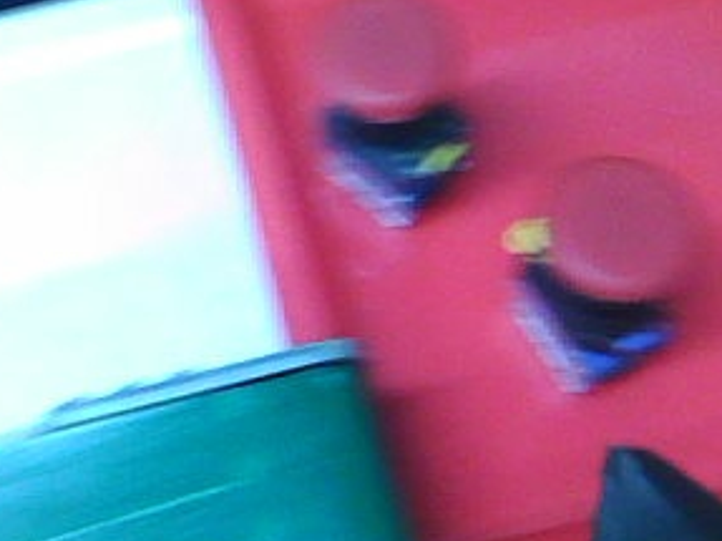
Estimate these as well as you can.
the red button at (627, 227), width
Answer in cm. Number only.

3.5

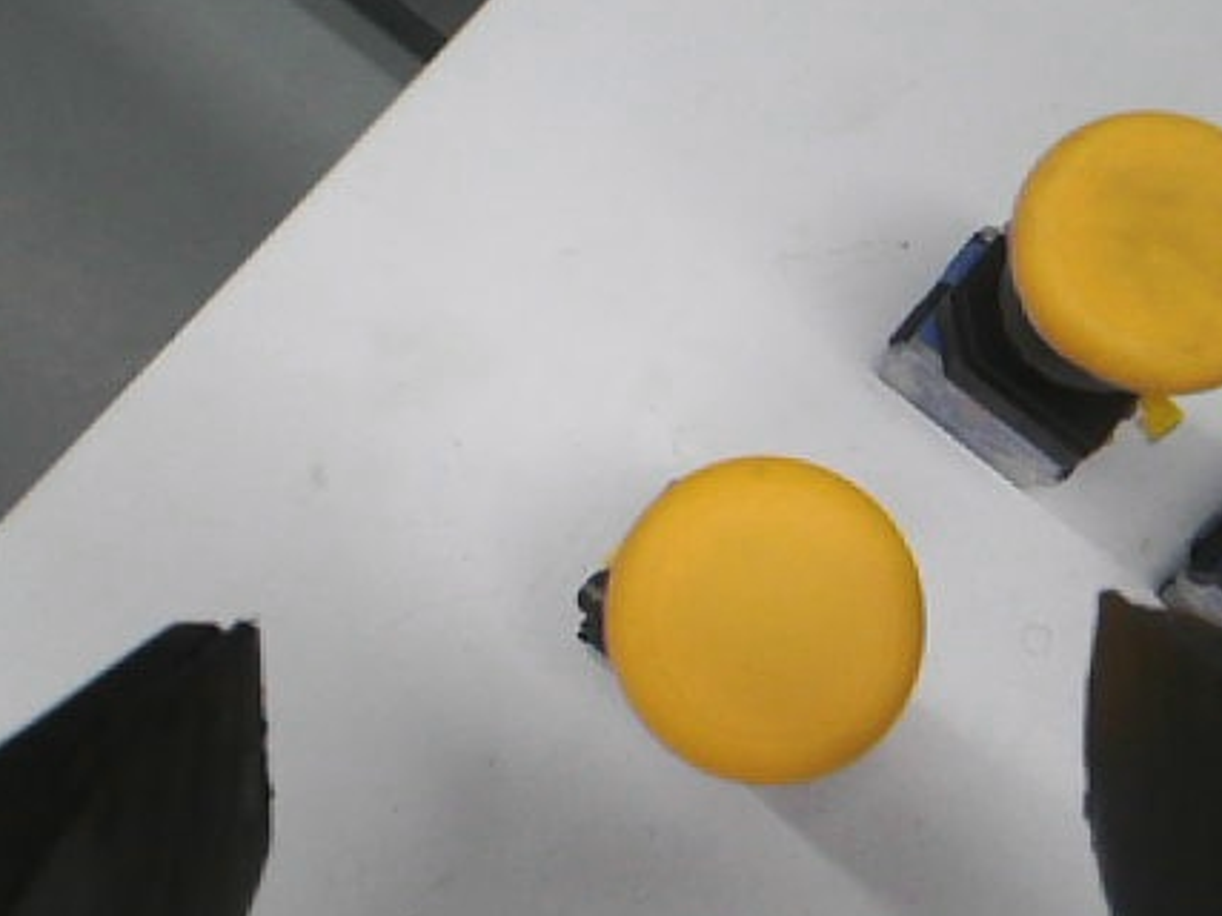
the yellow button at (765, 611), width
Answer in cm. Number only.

3.8

